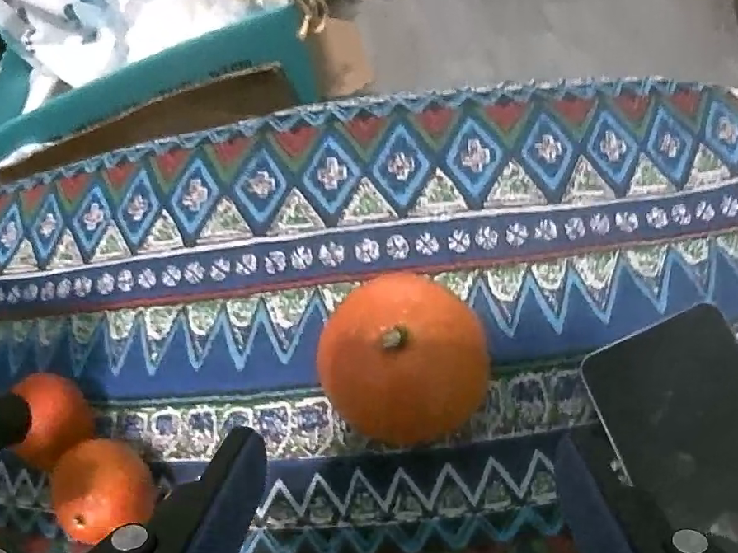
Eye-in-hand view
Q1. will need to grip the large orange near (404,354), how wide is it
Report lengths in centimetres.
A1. 6.1 cm.

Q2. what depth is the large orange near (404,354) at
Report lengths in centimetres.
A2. 16.5 cm.

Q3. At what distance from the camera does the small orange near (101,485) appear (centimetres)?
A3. 16.4 cm.

